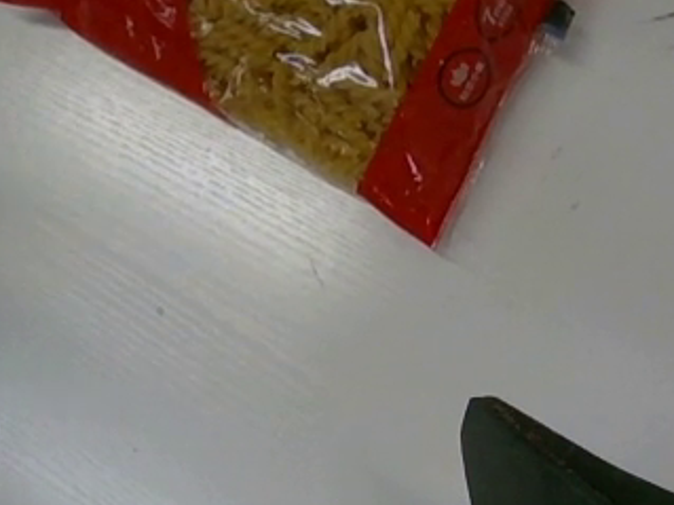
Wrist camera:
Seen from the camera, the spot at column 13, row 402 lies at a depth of 0.370 metres.
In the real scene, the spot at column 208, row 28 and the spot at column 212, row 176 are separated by 0.063 metres, point to point.
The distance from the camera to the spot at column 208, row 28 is 0.338 metres.
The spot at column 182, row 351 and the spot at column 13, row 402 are 0.087 metres apart.
